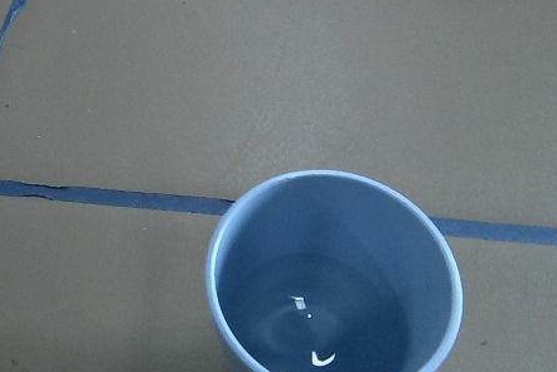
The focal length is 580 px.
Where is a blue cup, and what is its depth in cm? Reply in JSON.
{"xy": [334, 290], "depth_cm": 25.1}
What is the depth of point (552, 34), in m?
0.367
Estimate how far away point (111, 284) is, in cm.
29.6
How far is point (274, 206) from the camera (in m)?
0.212
